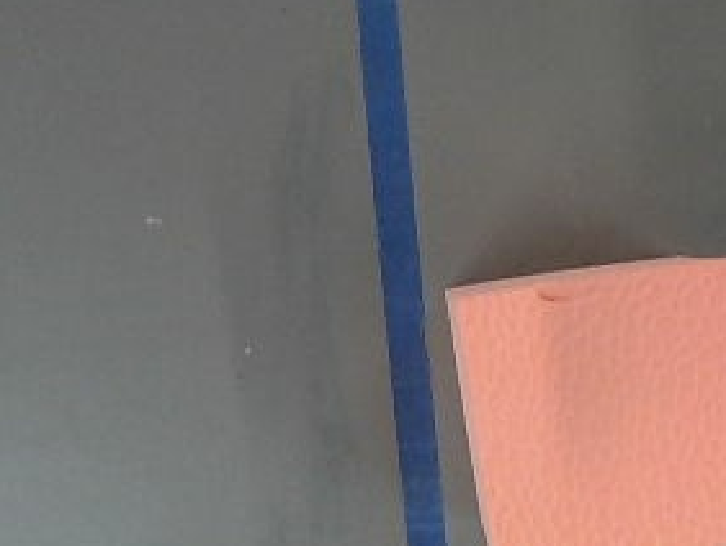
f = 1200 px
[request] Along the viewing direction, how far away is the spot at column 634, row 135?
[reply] The distance between the lens and the spot at column 634, row 135 is 29.7 cm.
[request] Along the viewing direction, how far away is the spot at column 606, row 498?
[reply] The distance between the lens and the spot at column 606, row 498 is 23.8 cm.
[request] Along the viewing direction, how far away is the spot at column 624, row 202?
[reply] The distance between the lens and the spot at column 624, row 202 is 29.7 cm.
